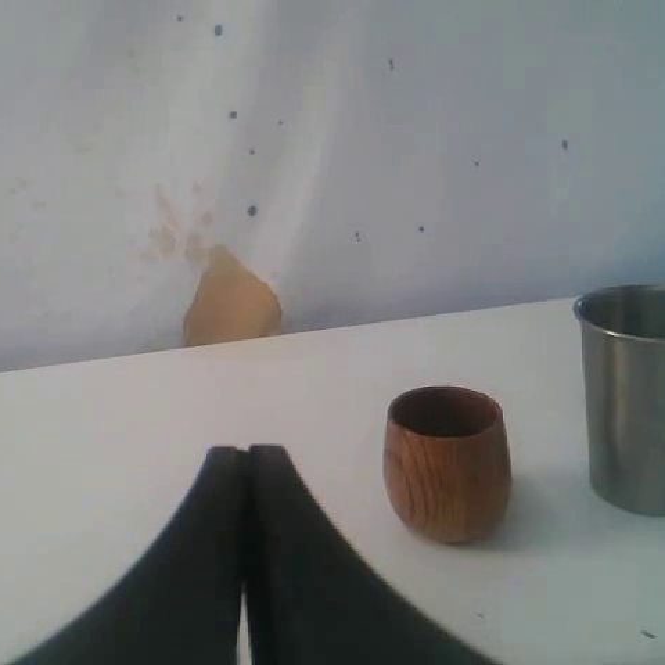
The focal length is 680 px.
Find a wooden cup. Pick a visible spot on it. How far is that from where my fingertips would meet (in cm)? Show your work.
Where the fingertips would meet: pixel (244, 483), depth ≈ 12.0 cm
Wooden cup: pixel (445, 462), depth ≈ 38.7 cm
Forward = object depth - fingertip depth = 38.7 - 12.0 = 26.7 cm
Right of the fingertips ≈ 11.7 cm
Down from the fingertips ≈ 5.9 cm
Straight-line distance = sqrt(forward^2 + right^2 + down^2) = sqrt(26.7^2 + 11.7^2 + 5.9^2) = 29.7 cm
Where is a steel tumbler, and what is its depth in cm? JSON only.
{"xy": [632, 396], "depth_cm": 39.6}
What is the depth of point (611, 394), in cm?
40.5
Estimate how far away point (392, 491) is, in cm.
42.3
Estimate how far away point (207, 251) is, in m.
0.758
